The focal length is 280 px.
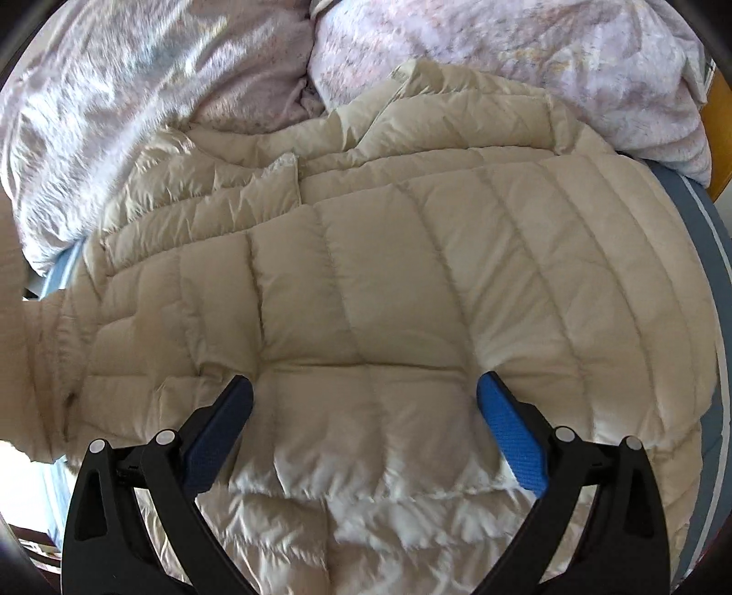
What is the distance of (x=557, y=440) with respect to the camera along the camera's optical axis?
0.06 metres

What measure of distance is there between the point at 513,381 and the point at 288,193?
0.552ft

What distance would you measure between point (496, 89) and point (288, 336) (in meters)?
0.22

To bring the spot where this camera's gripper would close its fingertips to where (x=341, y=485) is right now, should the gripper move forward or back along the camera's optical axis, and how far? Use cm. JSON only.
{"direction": "back", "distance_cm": 2.4}

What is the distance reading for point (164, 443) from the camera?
6.2 cm

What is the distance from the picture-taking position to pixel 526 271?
13.4 centimetres

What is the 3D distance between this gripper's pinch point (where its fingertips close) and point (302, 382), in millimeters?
30

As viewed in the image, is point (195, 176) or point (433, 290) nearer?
point (433, 290)

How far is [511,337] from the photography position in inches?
4.78

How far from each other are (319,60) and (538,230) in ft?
0.75

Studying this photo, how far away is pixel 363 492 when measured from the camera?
0.337 ft

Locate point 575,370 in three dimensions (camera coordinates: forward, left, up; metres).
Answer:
(0.103, -0.100, -0.033)

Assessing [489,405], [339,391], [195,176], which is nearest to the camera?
[489,405]

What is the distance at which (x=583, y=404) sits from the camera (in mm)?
93

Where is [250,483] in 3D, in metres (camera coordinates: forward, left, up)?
(0.105, 0.054, -0.085)

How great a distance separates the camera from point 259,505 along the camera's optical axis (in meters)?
0.10

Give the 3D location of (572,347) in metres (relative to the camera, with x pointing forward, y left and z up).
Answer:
(0.110, -0.103, -0.022)

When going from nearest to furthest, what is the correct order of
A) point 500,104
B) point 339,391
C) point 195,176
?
point 339,391 < point 500,104 < point 195,176

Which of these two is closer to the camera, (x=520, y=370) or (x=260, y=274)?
(x=520, y=370)

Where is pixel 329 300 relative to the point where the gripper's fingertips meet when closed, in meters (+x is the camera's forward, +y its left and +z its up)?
(0.011, 0.018, 0.037)

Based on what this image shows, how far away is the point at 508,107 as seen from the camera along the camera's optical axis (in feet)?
0.49

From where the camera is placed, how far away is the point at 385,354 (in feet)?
0.42

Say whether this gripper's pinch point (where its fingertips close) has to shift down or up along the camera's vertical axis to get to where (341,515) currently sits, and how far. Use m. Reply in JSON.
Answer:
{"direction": "down", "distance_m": 0.059}

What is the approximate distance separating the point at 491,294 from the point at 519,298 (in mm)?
15

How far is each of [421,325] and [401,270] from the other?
0.03 meters

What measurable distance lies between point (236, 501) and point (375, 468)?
73 mm

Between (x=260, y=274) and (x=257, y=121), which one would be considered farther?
(x=257, y=121)
